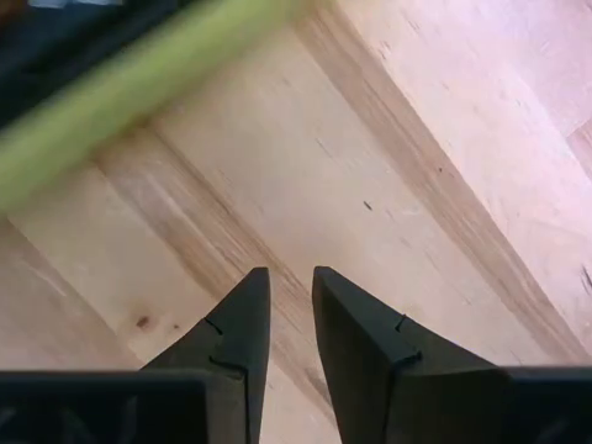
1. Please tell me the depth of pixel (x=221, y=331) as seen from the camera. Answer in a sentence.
Pixel (x=221, y=331) has a depth from the camera of 7 centimeters.
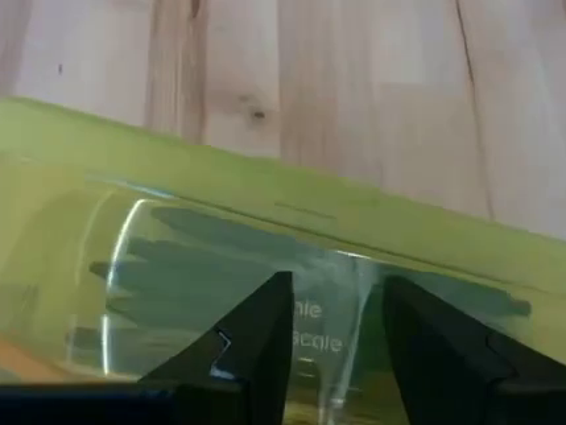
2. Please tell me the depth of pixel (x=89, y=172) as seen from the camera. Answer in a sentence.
Pixel (x=89, y=172) has a depth from the camera of 12 centimeters.
